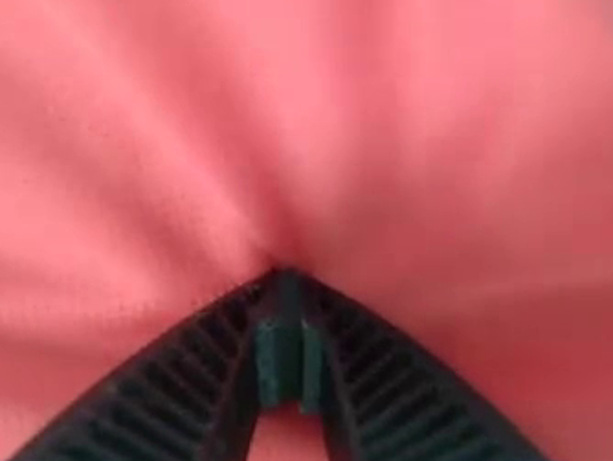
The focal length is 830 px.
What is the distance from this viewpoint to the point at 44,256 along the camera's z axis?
4.78 inches

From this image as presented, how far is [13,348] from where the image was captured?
12.9cm

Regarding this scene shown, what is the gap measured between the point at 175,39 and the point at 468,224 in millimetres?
45

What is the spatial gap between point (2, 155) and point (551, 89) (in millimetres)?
73

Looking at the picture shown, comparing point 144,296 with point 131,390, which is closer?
point 131,390

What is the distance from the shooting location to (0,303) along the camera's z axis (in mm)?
126

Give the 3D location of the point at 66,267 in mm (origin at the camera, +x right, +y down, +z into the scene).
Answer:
(-34, 5, 122)

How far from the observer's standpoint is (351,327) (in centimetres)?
11.3

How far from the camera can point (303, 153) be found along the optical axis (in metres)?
0.109

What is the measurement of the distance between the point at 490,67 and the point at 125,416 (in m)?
0.059

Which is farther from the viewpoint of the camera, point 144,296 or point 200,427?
point 144,296

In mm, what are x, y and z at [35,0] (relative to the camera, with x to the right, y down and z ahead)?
(-34, -29, 105)

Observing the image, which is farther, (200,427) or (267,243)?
(267,243)

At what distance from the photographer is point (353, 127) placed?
10.7 cm

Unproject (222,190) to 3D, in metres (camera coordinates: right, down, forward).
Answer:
(-0.012, -0.006, 0.115)

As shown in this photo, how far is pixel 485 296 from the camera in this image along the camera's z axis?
0.115m

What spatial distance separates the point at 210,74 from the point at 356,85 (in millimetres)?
19

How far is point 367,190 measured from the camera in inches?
4.36

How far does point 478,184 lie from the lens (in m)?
0.107

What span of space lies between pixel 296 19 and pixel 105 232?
0.042 meters
